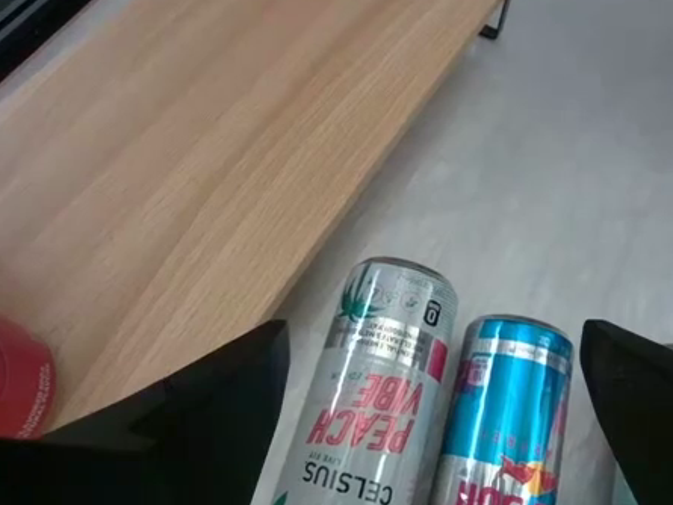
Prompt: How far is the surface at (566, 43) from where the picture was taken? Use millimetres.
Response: roughly 351 mm

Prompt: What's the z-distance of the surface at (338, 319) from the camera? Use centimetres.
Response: roughly 22.3 cm

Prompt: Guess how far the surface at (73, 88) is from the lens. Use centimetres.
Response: roughly 28.1 cm

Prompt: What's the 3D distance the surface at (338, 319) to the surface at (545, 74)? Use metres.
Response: roughly 0.246 m

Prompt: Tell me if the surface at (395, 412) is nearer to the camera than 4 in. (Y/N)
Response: N

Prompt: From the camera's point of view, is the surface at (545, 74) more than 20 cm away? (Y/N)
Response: Y

